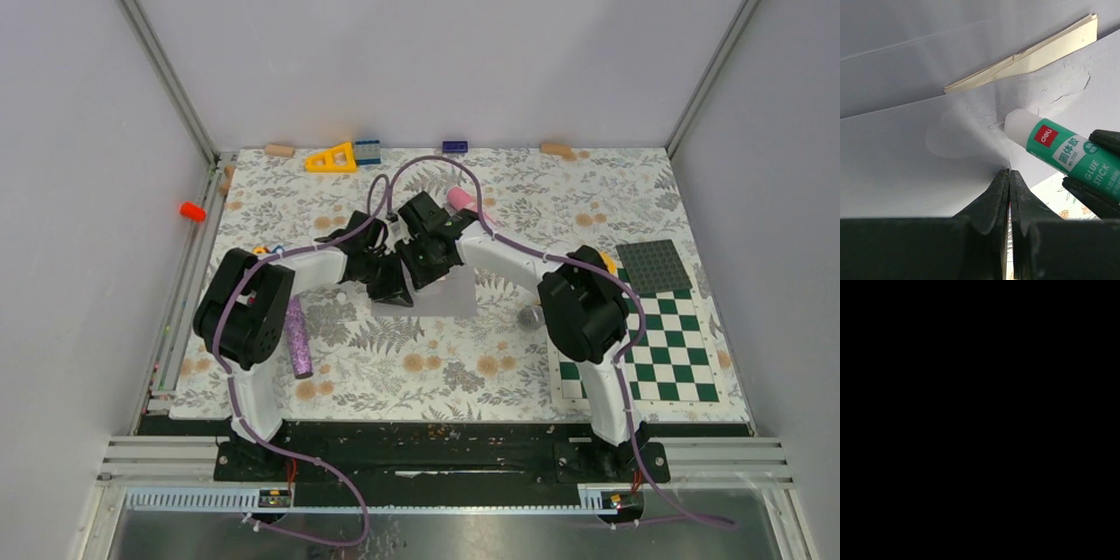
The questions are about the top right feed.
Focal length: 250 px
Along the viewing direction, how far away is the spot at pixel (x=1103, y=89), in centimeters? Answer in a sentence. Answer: The spot at pixel (x=1103, y=89) lies at roughly 15.9 cm from the camera.
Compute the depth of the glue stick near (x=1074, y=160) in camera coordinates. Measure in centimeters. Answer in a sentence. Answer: Along the camera's viewing axis, the glue stick near (x=1074, y=160) is 10.1 cm out.
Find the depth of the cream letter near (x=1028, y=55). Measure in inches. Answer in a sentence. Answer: Along the camera's viewing axis, the cream letter near (x=1028, y=55) is 4.8 in out.
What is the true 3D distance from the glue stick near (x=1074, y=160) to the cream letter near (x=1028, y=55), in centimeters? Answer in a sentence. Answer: The real-world distance between the glue stick near (x=1074, y=160) and the cream letter near (x=1028, y=55) is approximately 5.6 cm.
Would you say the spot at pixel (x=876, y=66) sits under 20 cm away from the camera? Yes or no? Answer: Yes
